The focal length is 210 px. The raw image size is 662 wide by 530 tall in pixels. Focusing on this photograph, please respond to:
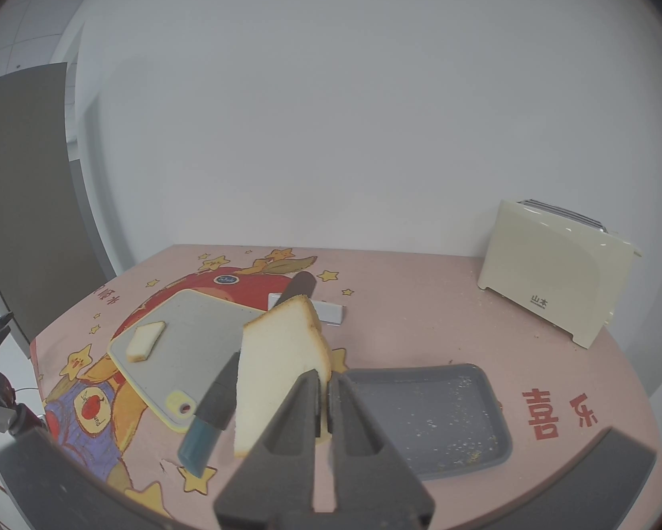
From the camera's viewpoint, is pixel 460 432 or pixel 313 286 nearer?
pixel 460 432

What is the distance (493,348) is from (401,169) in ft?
1.18

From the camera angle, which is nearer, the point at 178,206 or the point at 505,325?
the point at 505,325

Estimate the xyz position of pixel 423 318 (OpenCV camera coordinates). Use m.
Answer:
(0.133, 0.076, 0.278)

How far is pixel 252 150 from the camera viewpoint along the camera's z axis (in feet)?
1.48

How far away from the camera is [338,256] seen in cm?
47.5

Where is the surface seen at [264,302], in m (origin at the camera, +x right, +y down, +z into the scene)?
(-0.112, 0.063, 0.334)

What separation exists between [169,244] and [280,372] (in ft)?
2.80

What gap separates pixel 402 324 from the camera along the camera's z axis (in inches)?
10.70

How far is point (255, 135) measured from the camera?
0.43 meters

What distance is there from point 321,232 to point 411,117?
0.33 metres

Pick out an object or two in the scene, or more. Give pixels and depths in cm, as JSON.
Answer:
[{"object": "knife", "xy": [215, 402], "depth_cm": 12.4}]

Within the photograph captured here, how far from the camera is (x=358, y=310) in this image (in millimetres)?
306

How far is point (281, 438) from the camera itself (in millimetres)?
53

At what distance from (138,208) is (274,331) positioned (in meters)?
0.97

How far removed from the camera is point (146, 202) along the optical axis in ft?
2.03

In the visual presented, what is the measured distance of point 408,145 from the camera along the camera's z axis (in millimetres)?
370

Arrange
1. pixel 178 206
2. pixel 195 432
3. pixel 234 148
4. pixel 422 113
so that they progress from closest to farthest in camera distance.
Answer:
pixel 195 432 → pixel 422 113 → pixel 234 148 → pixel 178 206
